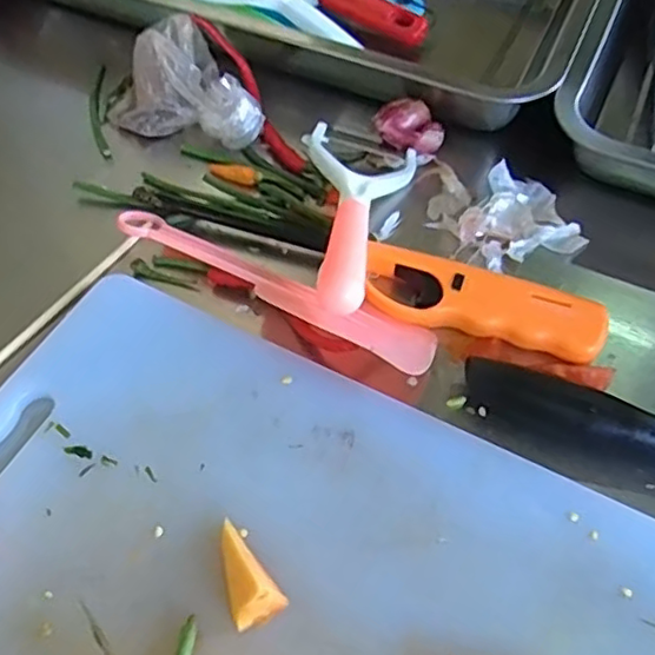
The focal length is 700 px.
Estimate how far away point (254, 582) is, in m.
0.270
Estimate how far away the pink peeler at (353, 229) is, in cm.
37.7
